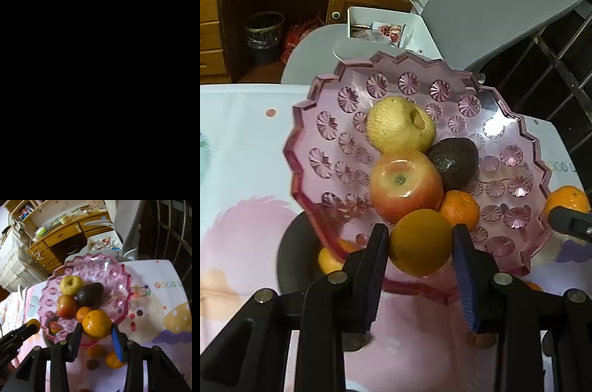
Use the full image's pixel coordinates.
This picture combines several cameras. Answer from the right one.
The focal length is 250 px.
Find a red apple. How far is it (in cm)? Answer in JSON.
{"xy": [406, 184], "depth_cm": 20.2}
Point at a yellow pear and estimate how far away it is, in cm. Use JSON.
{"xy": [400, 125], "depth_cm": 22.9}
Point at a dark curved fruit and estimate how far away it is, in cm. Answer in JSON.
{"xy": [455, 161], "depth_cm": 24.5}
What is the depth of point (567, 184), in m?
0.383
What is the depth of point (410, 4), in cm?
85.8
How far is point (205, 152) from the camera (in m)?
0.206
